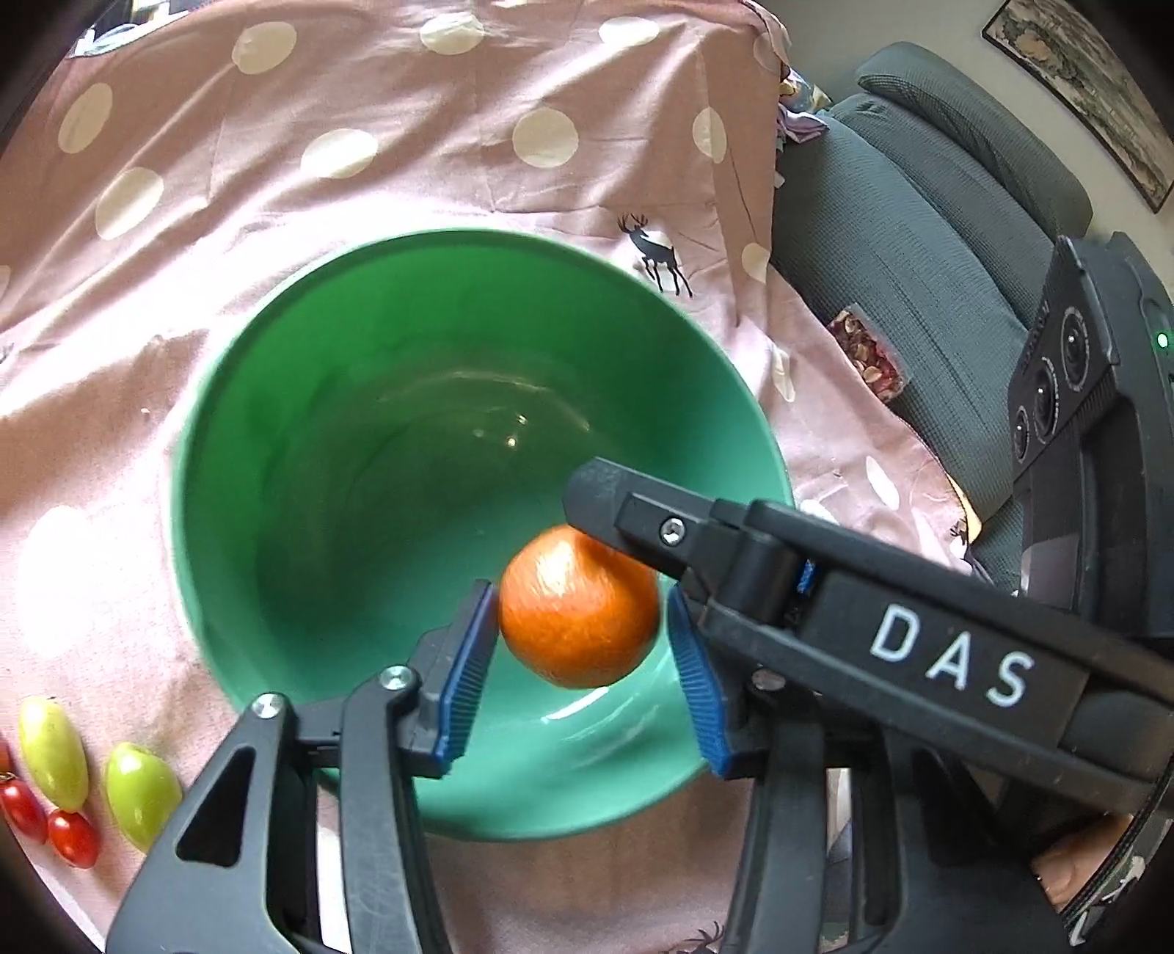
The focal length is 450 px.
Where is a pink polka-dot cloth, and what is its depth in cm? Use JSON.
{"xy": [366, 147], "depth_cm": 27.7}
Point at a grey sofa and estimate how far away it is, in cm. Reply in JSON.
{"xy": [916, 219], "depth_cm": 46.9}
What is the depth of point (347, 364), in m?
0.162
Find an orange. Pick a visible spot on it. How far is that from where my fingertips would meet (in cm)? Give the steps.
Where the fingertips would meet: at (587, 598), depth ≈ 13.1 cm
Orange: at (579, 605), depth ≈ 10.1 cm
Ahead = object depth - fingertip depth = 10.1 - 13.1 = -3.0 cm
Right of the fingertips ≈ -0.2 cm
Down from the fingertips ≈ -0.6 cm
Total distance = √(ahead² + right² + down²) = √((-3.0)² + (-0.2)² + (-0.6)²) = 3.1 cm
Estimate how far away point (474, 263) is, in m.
0.169
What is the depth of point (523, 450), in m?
0.217
